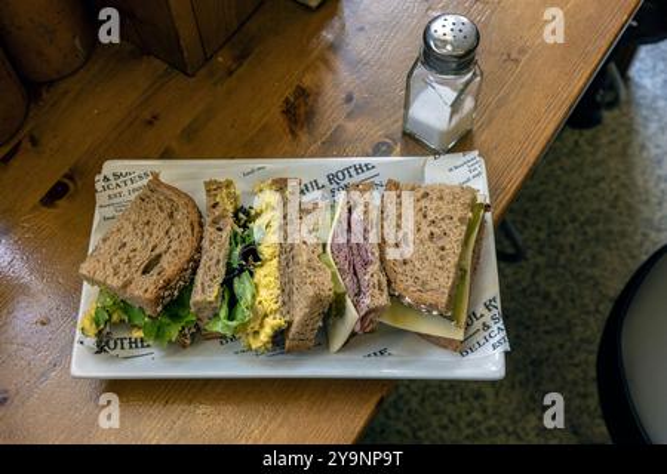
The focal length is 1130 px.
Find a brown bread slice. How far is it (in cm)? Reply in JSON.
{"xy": [366, 262], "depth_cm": 79.2}
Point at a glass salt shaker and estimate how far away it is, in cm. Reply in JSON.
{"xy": [443, 83], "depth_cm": 84.9}
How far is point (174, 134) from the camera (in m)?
0.89
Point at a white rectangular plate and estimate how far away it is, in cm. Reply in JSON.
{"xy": [317, 360], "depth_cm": 79.1}
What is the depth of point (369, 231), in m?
0.80
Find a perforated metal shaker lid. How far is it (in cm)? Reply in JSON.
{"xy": [449, 43], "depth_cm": 80.0}
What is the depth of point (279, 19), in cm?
93.5
